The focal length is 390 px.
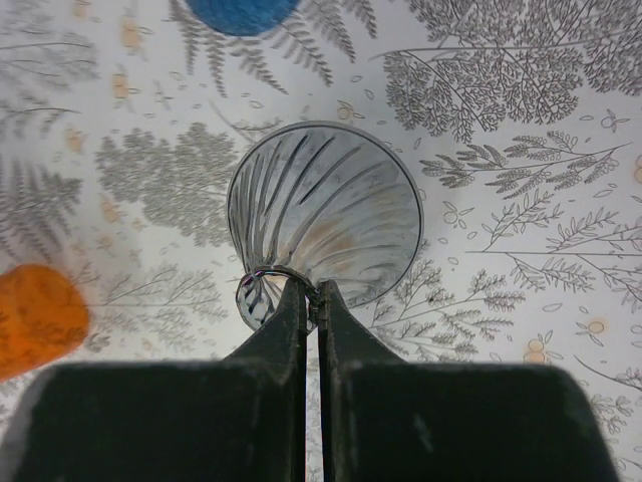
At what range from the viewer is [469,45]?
0.220 meters

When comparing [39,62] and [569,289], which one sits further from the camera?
[39,62]

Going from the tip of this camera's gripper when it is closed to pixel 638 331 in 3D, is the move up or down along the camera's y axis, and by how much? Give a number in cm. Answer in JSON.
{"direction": "down", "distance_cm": 3.8}

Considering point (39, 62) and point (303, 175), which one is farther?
point (39, 62)

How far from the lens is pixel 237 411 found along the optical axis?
0.032 meters

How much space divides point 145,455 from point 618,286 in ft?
0.941

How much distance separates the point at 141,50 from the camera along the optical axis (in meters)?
0.266

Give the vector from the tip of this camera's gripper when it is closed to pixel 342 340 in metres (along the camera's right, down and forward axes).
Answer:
(0.007, 0.005, -0.061)

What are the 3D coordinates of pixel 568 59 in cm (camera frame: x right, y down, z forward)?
(13.5, -9.9, 21.1)

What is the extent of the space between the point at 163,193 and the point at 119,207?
0.043 m

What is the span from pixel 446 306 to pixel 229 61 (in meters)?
0.218

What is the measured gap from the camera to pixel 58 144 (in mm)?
304

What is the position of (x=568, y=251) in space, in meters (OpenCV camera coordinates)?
(0.153, 0.006, 0.239)

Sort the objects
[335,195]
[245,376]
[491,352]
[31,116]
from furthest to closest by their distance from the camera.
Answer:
[31,116], [491,352], [335,195], [245,376]

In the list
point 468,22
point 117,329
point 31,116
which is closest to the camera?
point 468,22

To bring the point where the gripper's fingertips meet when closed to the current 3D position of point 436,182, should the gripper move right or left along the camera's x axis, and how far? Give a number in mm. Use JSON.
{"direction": "right", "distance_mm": 76}

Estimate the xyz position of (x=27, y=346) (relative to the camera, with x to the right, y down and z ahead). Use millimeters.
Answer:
(-239, 86, 319)

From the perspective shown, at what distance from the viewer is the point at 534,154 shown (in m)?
0.228

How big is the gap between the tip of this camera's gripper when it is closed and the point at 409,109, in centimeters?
14.3

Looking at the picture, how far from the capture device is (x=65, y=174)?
0.311 meters

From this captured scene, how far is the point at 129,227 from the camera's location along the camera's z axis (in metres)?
0.311

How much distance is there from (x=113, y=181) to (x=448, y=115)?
0.812 feet

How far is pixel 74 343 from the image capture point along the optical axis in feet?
1.164

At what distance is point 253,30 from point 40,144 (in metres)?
0.199

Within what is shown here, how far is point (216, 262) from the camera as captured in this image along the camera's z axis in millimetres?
302

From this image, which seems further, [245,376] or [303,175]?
[303,175]

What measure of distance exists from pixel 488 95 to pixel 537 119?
0.031 metres
